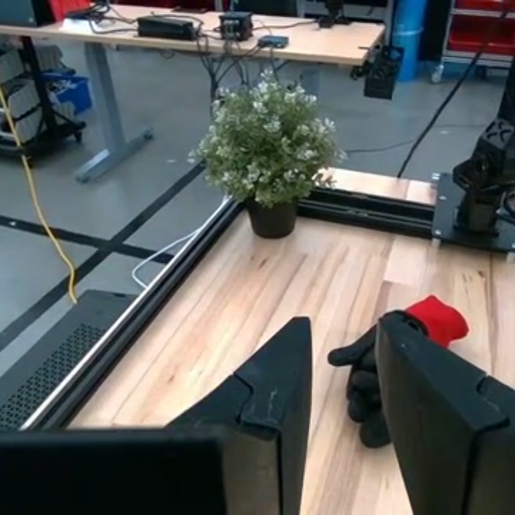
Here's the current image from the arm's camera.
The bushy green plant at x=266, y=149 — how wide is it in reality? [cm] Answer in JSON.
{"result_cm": 16}
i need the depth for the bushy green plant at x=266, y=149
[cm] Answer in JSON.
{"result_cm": 58}
